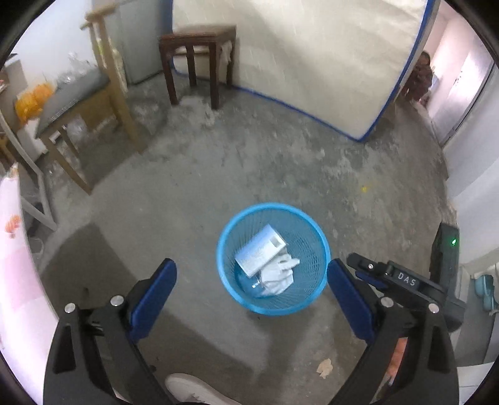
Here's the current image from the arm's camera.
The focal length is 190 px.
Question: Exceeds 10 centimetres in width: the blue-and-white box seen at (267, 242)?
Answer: No.

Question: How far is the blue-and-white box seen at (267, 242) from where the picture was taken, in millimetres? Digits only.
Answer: 499

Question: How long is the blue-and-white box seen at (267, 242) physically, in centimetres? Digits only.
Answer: 13.1

